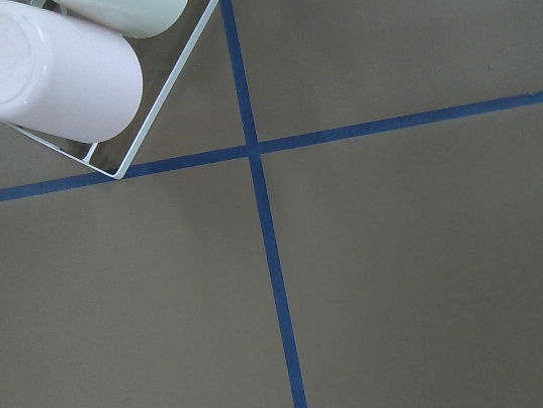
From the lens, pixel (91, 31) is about 264 millimeters away.
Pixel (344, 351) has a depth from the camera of 372 millimeters.
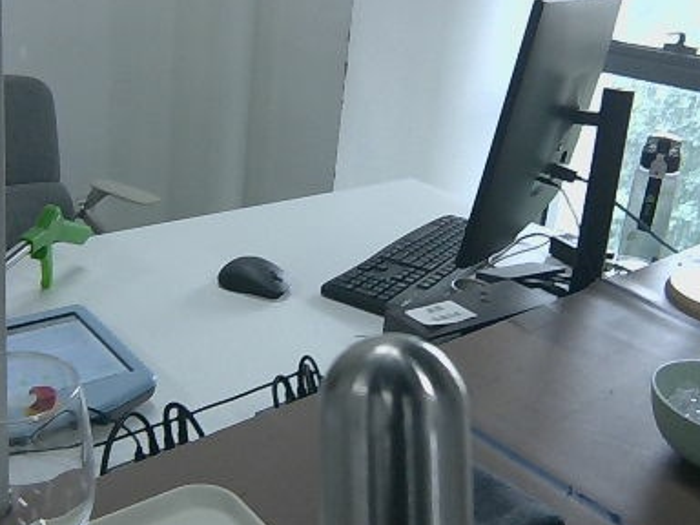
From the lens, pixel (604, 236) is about 1176 millimeters away.
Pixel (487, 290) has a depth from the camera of 1145 millimeters.
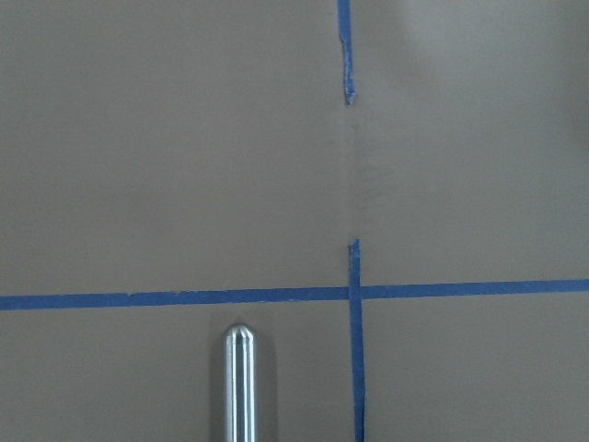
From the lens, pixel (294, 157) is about 329 millimeters away.
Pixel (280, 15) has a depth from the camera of 335 millimeters.
